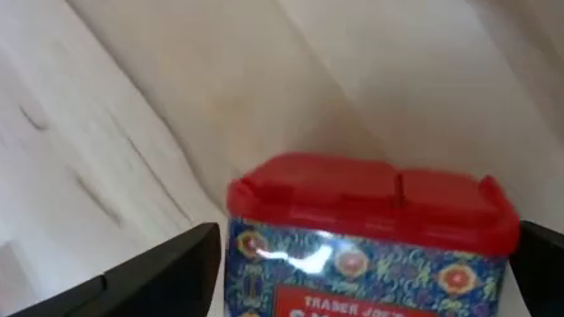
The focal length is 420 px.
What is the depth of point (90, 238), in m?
0.152
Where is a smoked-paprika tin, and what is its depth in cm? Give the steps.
Position in the image: (371, 244)
Edge pixels: (225, 273), (503, 273)
Apparent span = 503 - 225 = 278 px
Actual span: about 6.2 cm
Distance = focal length * actual span / apparent span = 420 * 6.2 / 278 = 9.4 cm
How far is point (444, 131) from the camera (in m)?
0.128
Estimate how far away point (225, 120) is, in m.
0.137
